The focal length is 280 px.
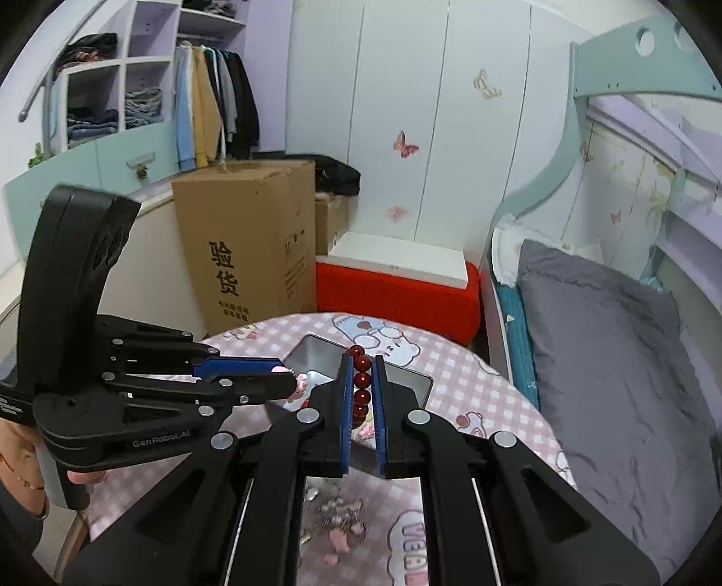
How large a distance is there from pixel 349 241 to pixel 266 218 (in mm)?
658

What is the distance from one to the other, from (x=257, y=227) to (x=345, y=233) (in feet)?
2.342

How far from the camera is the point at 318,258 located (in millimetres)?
1239

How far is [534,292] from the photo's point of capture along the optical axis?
888mm

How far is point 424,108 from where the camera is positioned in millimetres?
1039

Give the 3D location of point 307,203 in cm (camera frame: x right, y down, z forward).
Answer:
(-18.8, -33.0, 96.7)

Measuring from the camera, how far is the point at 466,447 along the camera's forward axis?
0.201ft

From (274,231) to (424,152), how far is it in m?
0.821

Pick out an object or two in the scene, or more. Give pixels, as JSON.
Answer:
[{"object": "dark red round-bead bracelet", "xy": [362, 381]}]

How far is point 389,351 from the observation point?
366 millimetres

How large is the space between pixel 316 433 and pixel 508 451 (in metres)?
0.052

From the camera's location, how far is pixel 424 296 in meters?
1.168

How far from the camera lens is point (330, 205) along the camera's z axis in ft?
3.687

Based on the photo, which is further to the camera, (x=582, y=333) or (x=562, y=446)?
(x=582, y=333)

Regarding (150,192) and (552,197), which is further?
(552,197)

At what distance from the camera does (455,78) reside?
36.00 inches

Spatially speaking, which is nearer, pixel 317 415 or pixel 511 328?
pixel 317 415

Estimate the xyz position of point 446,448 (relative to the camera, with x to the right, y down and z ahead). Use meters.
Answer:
(0.022, 0.038, 0.059)
